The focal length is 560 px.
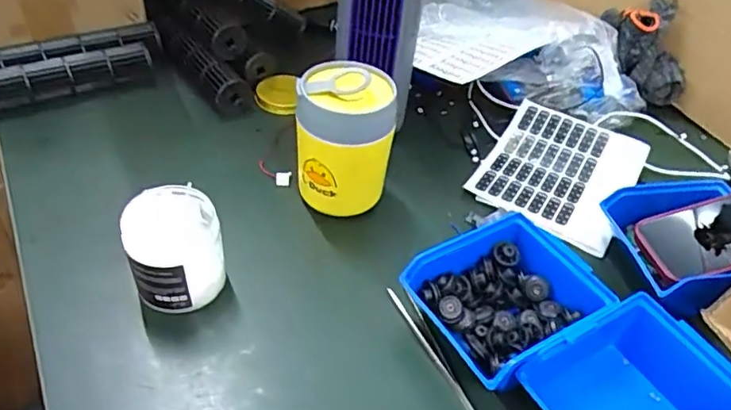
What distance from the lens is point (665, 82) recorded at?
75.0 centimetres

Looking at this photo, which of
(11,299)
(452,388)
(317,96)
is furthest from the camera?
(11,299)

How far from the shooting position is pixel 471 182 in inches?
24.47

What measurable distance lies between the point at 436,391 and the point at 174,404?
20.0 centimetres

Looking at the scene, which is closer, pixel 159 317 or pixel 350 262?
pixel 159 317

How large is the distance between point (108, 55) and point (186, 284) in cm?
38.0

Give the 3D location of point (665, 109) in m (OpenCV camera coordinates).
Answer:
(0.412, -0.131, 0.773)

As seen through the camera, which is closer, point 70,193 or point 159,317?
point 159,317

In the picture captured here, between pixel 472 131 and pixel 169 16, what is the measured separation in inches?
16.70

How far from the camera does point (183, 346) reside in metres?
0.462

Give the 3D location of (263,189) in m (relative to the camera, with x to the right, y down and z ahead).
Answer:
(-0.111, -0.016, 0.613)

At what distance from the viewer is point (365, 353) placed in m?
0.459

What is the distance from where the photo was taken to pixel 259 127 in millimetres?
685

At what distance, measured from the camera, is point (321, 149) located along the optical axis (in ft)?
1.711

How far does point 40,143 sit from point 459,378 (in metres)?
0.543

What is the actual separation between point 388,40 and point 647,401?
1.383 ft

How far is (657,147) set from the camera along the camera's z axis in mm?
706

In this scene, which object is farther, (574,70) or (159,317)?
(574,70)

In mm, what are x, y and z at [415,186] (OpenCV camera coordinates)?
(54, -20, 611)

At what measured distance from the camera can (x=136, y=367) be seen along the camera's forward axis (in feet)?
1.458

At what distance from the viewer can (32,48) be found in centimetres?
66.6

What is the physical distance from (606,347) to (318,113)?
32.2 centimetres

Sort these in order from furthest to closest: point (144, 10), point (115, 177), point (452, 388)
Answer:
point (144, 10) > point (115, 177) > point (452, 388)
